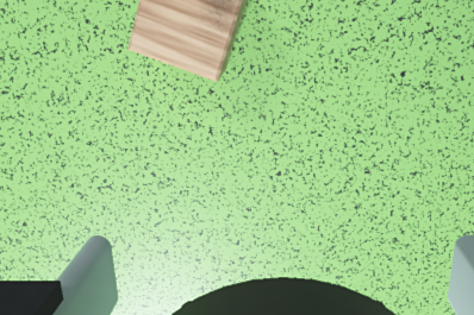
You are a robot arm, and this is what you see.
gap fingertips the cube @ <187, 17>: 114 millimetres
pixel <39, 175> or pixel <359, 100> nearest fingertips: pixel <359, 100>
